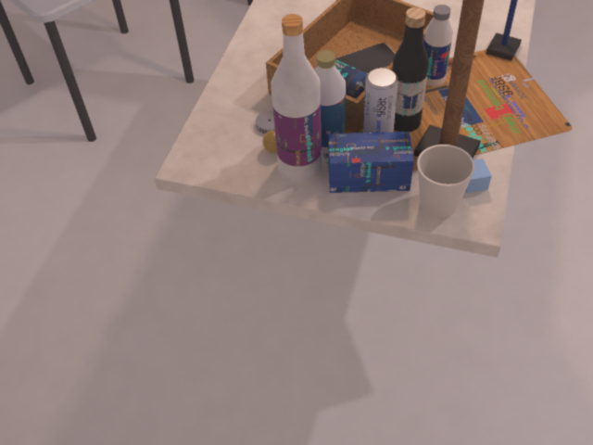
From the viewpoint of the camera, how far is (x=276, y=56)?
4.309 ft

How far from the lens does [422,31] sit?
1.136 metres

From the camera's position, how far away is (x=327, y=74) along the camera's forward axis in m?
1.139

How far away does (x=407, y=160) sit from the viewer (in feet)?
3.733

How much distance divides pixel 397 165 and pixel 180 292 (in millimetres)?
856

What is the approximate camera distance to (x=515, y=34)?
4.741 feet

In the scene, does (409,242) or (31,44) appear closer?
(409,242)

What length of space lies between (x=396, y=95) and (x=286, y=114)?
210mm

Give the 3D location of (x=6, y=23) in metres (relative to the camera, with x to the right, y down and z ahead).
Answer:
(-0.886, -0.608, 2.173)

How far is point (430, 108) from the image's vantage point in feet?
4.326

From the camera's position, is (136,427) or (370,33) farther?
(136,427)

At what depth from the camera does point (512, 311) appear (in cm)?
174.1

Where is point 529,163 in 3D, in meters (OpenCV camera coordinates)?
(0.671, -0.169, 2.044)

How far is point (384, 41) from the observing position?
56.82 inches

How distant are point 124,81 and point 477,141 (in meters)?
1.454

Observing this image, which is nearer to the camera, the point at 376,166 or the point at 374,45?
the point at 376,166

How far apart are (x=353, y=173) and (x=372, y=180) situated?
3.7cm
